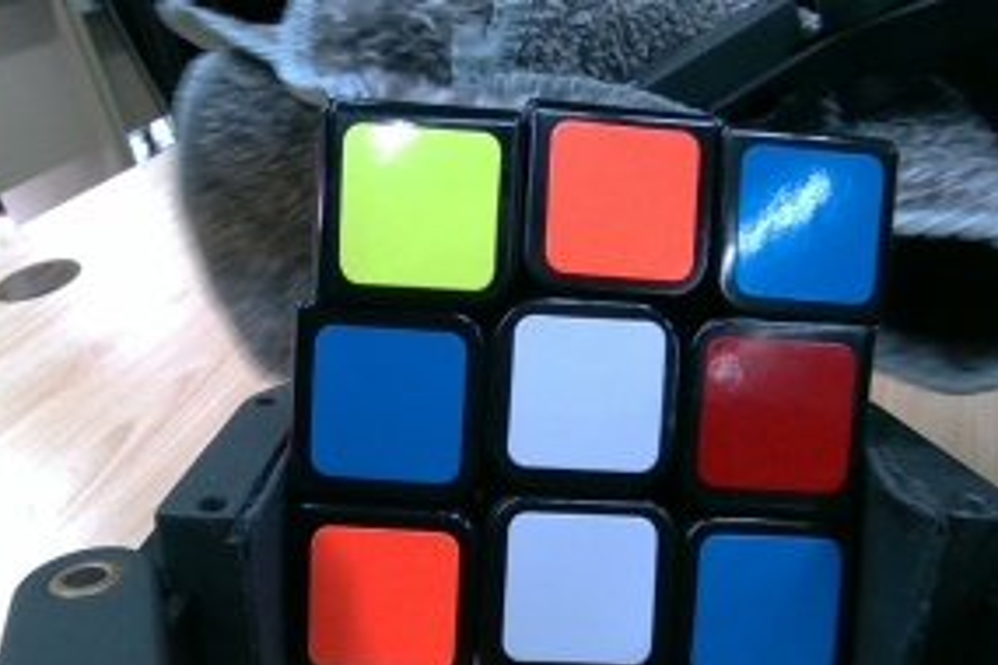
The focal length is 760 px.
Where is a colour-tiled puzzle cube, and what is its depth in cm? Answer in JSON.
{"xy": [583, 383], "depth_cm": 7.9}
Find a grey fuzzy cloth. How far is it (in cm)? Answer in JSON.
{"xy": [996, 274], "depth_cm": 13.1}
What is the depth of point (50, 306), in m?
0.404
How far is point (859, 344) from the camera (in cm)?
8.0
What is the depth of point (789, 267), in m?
0.078
